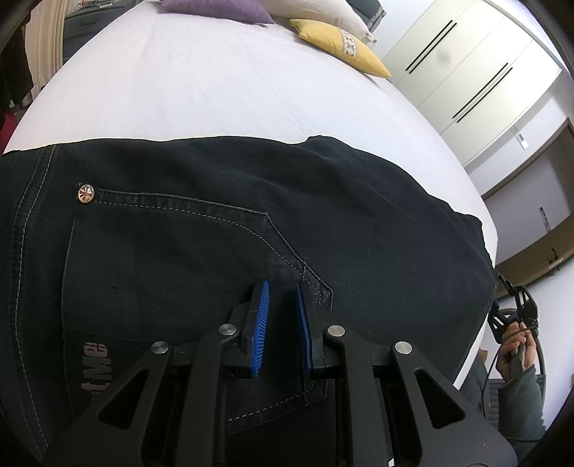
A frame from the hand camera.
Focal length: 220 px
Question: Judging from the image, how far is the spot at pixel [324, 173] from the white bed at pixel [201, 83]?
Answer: 0.182m.

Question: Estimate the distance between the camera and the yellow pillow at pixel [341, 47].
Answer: 0.627m.

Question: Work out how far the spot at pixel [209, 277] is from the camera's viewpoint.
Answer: 0.106m.

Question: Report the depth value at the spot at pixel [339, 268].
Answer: 0.144m.

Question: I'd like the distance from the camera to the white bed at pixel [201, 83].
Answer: 0.203m.

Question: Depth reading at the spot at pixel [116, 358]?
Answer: 0.069m.

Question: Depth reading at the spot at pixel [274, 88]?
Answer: 0.264m.

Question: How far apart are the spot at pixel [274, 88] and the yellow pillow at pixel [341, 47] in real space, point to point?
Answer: 0.693m.

